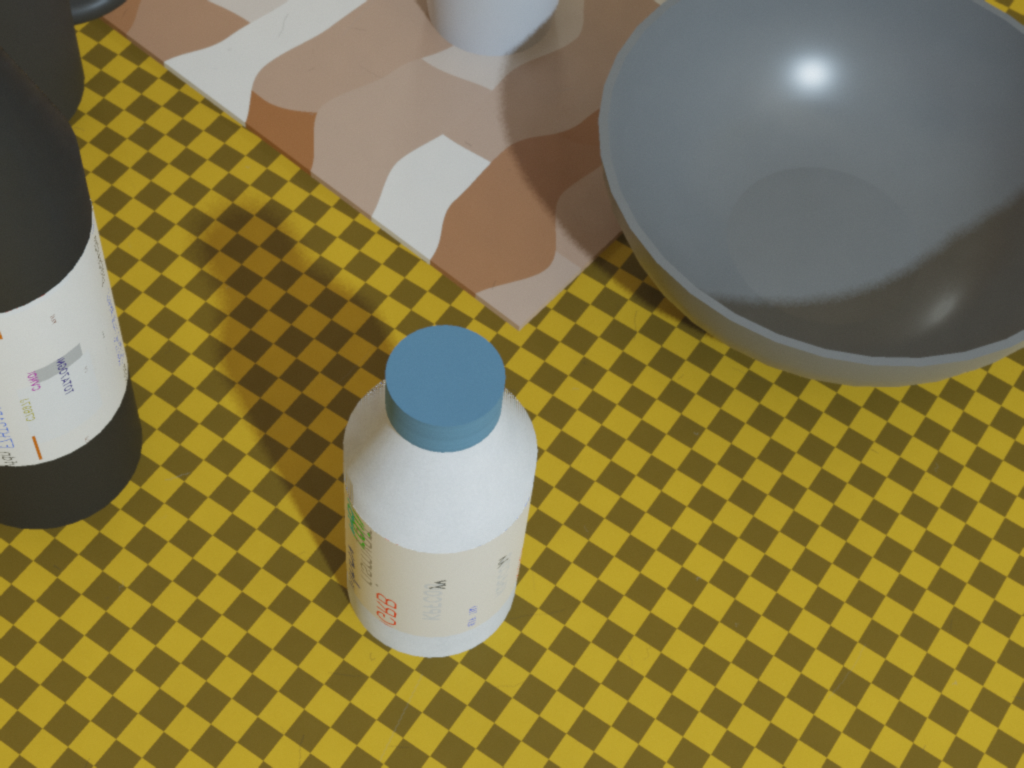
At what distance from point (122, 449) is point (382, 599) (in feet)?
0.32

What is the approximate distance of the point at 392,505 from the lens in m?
0.44

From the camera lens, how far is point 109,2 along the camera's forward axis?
606 millimetres

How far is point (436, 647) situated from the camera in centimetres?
50.3

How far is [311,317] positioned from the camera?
57.2 centimetres

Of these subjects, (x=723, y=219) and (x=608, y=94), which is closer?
(x=608, y=94)

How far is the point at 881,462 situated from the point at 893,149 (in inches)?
4.96

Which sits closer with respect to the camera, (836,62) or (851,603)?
(851,603)

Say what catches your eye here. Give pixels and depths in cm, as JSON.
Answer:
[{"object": "bottle", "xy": [437, 494], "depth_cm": 43.5}]

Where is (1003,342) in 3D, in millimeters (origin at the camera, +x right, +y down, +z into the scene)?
(148, -13, 512)

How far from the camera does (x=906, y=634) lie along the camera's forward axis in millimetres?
524

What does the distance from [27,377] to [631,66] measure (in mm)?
231

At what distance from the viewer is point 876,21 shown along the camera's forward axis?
60.7 centimetres

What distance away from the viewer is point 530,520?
1.760 ft

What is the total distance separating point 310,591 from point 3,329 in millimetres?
134

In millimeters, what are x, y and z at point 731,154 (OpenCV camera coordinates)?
(79, -82, 610)

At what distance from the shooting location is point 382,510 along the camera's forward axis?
442mm

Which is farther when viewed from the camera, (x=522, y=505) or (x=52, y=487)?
(x=52, y=487)
